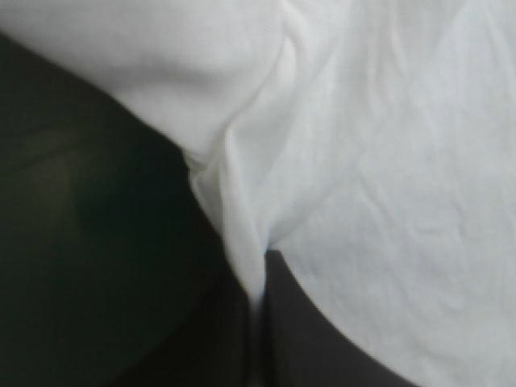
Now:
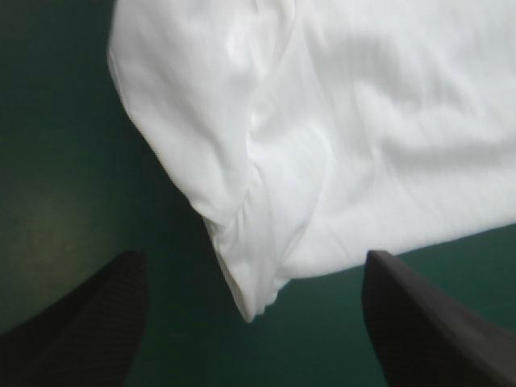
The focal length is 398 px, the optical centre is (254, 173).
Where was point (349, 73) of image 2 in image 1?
out of view
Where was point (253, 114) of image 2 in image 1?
out of view
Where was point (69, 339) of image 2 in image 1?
on the gripper
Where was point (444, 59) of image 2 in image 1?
out of view
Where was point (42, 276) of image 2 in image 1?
out of view
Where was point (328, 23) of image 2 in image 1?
out of view
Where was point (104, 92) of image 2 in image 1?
out of view
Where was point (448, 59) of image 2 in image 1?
out of view
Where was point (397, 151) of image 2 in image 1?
out of view
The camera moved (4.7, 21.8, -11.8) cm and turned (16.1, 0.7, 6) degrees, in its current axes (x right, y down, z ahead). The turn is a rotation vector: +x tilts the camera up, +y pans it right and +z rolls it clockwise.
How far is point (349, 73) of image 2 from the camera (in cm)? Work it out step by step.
Match in image 1: out of view, so can't triangulate
Estimated depth ~ 22.4 cm
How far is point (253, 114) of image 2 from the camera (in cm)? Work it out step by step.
Match in image 1: out of view, so can't triangulate
Estimated depth ~ 19.8 cm
